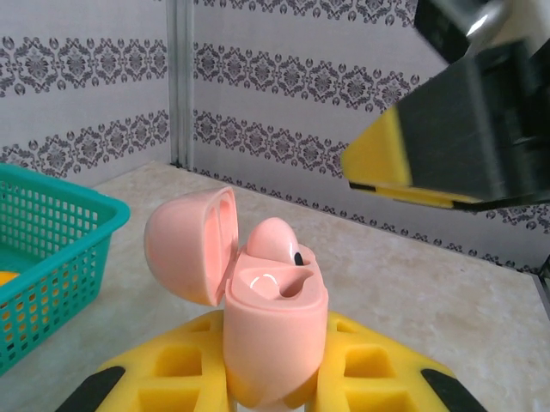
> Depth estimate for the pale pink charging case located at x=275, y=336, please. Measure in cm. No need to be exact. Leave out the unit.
6
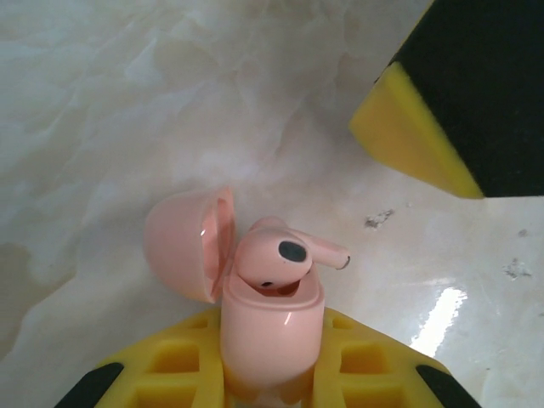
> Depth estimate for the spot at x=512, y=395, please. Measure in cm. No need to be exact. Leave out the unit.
11
